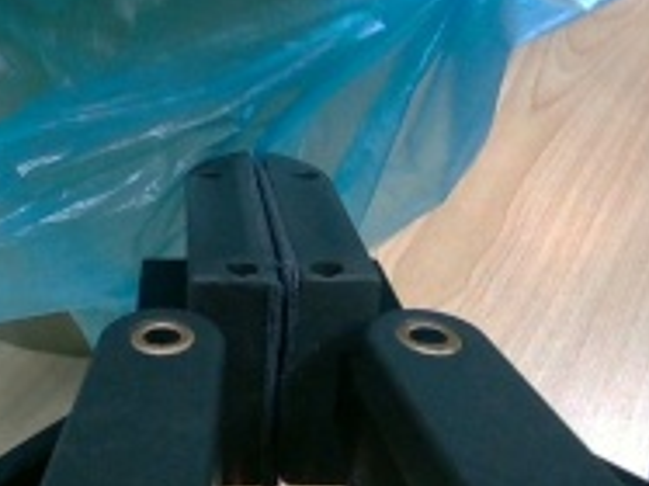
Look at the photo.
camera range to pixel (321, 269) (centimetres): 9
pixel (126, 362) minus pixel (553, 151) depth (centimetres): -24
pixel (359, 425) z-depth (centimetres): 8
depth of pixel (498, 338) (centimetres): 26
